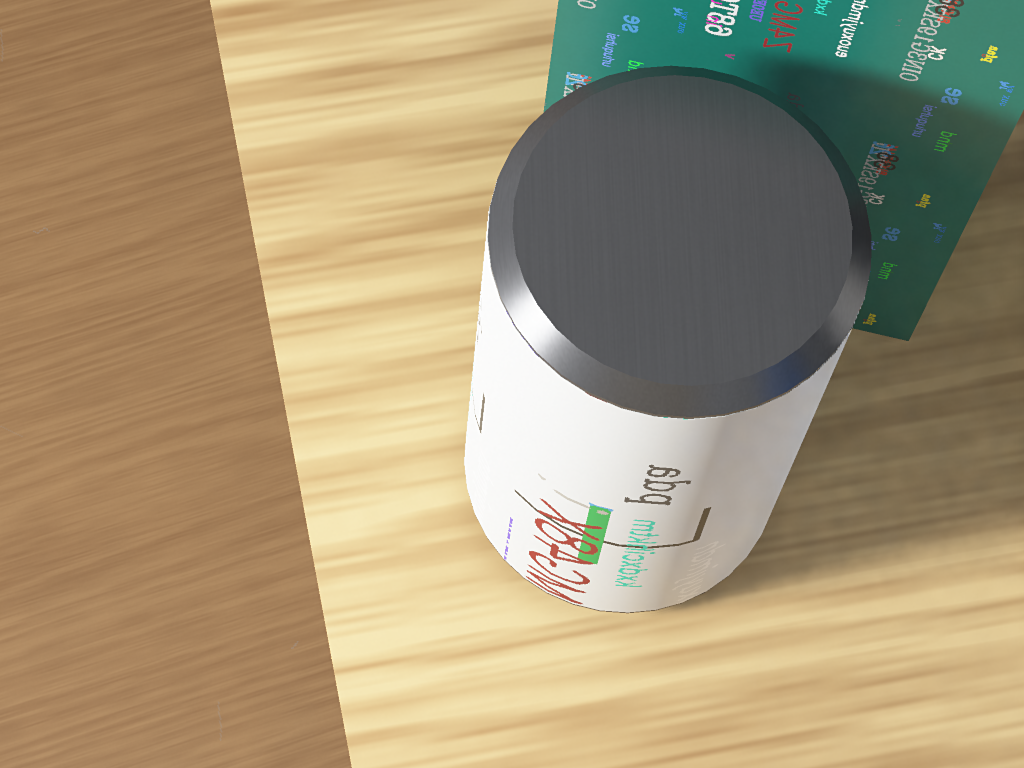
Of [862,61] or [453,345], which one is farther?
[453,345]

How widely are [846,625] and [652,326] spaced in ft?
0.439

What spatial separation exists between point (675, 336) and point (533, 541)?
94 mm

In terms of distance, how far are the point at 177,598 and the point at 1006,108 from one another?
825 millimetres

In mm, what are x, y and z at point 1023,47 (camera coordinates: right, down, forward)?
(88, -58, 458)

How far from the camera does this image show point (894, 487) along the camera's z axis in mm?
566

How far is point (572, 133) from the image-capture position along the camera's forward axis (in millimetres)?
456

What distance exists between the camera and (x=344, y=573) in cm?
55.3

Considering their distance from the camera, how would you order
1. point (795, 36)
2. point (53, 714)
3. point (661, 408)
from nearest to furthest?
1. point (661, 408)
2. point (795, 36)
3. point (53, 714)

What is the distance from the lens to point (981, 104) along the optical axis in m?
0.478

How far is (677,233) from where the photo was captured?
450 mm

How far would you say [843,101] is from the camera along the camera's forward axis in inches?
19.23

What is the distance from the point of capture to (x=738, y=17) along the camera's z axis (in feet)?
1.541

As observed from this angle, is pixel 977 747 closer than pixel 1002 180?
Yes

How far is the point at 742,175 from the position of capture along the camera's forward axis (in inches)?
17.92

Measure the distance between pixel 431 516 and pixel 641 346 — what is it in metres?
0.127

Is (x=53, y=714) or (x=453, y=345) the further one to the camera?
(x=53, y=714)

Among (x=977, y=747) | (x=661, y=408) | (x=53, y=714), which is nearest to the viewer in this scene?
(x=661, y=408)

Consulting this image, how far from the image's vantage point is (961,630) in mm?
555

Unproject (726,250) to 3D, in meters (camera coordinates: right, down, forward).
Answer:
(0.036, -0.023, 0.450)

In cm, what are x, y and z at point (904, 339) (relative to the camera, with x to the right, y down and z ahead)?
(8.5, -1.0, 57.7)

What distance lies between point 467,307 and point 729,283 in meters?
0.137
